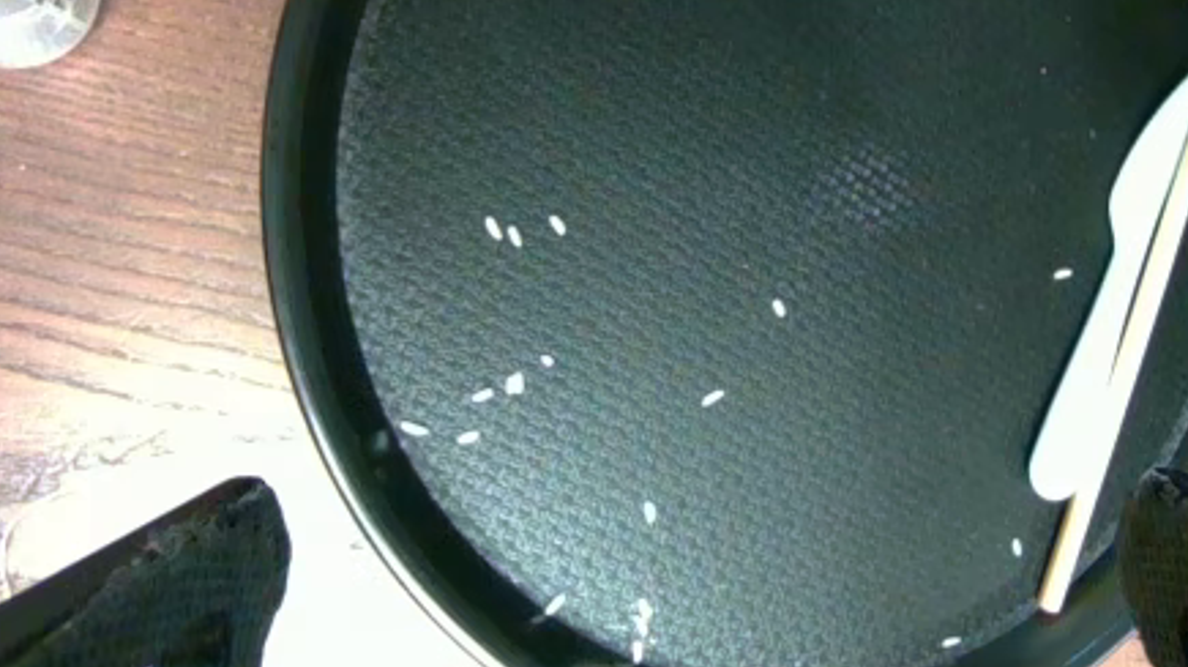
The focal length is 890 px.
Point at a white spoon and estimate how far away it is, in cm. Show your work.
Pixel: (1145, 176)
Endpoints: (1046, 495), (1172, 94)
Apparent span = √((1172 - 1046)² + (495 - 94)²) = 420 px
True span ≈ 15.5 cm
Depth = focal length · true span / apparent span = 890 · 15.5 / 420 = 32.8 cm
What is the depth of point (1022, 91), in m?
0.313
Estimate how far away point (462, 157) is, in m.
0.248
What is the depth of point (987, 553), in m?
0.307
